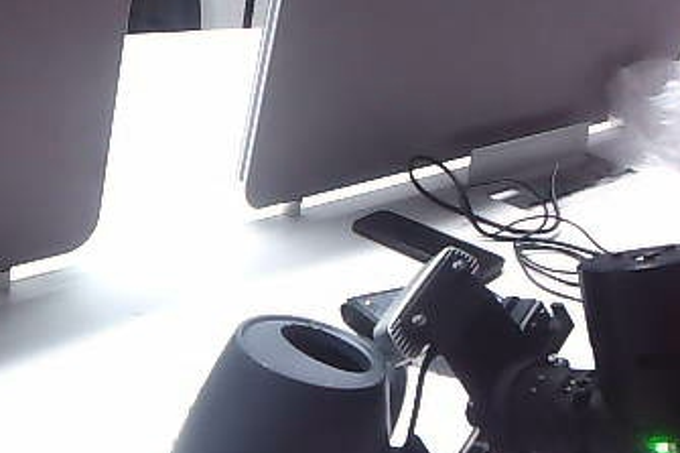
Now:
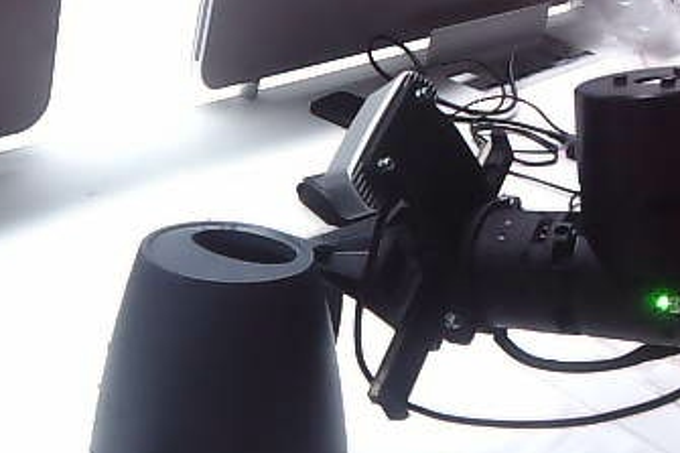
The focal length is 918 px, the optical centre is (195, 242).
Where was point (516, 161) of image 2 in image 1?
[562, 282]
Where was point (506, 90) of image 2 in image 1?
[548, 209]
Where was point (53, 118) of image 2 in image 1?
[99, 238]
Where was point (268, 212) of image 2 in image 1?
hidden
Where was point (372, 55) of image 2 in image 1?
[413, 174]
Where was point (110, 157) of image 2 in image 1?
[156, 276]
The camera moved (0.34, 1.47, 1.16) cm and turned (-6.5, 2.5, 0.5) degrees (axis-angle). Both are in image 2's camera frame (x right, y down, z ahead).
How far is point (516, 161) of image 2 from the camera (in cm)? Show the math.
In image 1: (562, 282)
Lens distortion: small
With the camera's turn undone = (562, 282) rotated by (6.5, -2.5, -0.5) degrees = (517, 175)
Disparity in y = 175 − 161 = 14 px
Pixels from centre = 175 − 242 = -67 px
Depth = (focal length × move down − pixels from centre × move ahead) ÷ disparity = (918 × 1.47 − (-67) × 1.16) ÷ 14 = (1349.46 − (-77.72)) ÷ 14 = 1427.18 ÷ 14 = 101.9 cm
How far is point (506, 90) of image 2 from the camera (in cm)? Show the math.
In image 1: (548, 209)
Lens distortion: small
With the camera's turn undone = (548, 209) rotated by (6.5, -2.5, -0.5) degrees = (505, 102)
Disparity in y = 102 − 90 = 12 px
Pixels from centre = 102 − 242 = -140 px
Depth = (focal length × move down − pixels from centre × move ahead) ÷ disparity = (918 × 1.47 − (-140) × 1.16) ÷ 12 = (1349.46 − (-162.4)) ÷ 12 = 1511.86 ÷ 12 = 126.0 cm
